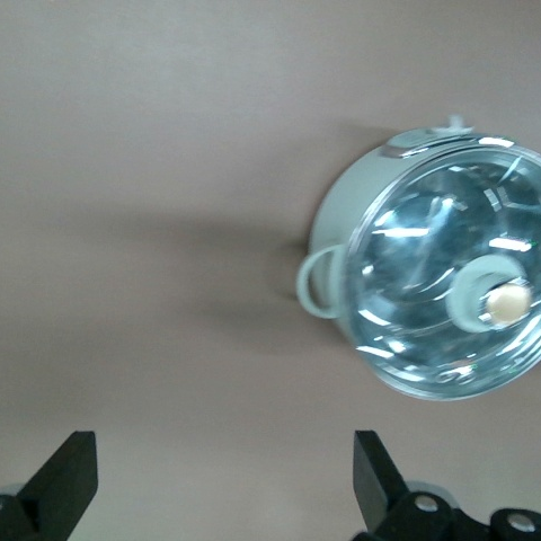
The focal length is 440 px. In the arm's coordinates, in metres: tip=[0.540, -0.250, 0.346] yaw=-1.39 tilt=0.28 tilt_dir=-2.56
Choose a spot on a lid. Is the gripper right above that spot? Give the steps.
Lid: at (487, 298)
Spot straight below the gripper: (208, 224)
Offset right in the image ≈ 0.216 m
Offset up in the image ≈ -0.024 m
Image right, in the arm's axes = (cos(yaw), sin(yaw)) = (cos(-1.39), sin(-1.39)) = (0.180, -0.984)
Image up, in the arm's axes = (-sin(yaw), cos(yaw)) = (0.984, 0.180)
Move = offset right · image right + offset up · image up = 0.216 · (0.180, -0.984) + (-0.024) · (0.984, 0.180) = (0.015, -0.217) m
New position = tip + move = (0.540, -0.250) + (0.015, -0.217) = (0.555, -0.467) m
Distance to move = √(0.015² + (-0.217)²) = 0.218 m
Lined up (within 0.02 m)? 0.218 ≥ 0.02, so no
